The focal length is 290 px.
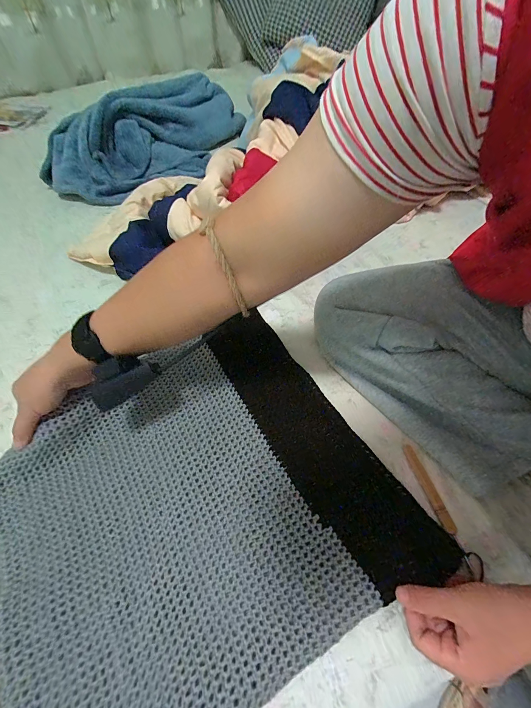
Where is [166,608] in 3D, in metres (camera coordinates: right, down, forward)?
(-0.091, 0.235, 0.271)

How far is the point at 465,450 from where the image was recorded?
0.360 m

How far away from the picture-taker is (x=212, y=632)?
0.262 metres

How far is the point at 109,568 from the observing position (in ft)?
0.956

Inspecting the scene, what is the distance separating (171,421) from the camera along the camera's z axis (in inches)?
14.77

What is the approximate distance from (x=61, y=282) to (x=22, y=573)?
17.53 inches

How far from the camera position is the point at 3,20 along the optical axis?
865mm

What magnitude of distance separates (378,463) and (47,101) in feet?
4.891

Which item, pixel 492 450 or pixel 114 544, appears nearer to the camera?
pixel 114 544

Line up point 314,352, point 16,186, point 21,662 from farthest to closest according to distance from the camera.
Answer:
point 16,186 > point 314,352 > point 21,662

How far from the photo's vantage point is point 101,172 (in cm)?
70.2

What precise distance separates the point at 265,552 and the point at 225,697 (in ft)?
0.330

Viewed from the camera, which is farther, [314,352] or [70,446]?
[314,352]

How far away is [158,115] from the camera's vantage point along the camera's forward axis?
0.691 m

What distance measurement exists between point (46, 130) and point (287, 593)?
1.346 meters

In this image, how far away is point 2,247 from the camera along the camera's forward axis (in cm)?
58.8

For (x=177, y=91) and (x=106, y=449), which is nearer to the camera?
(x=106, y=449)

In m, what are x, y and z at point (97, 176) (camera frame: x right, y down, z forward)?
(-0.401, -0.423, 0.701)

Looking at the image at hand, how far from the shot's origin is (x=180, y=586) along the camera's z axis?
11.04 inches

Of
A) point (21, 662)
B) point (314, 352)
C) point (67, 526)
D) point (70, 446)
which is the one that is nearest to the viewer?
point (21, 662)

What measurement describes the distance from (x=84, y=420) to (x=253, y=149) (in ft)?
1.614

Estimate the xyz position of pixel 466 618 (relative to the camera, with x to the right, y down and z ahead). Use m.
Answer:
(0.166, 0.218, 0.243)
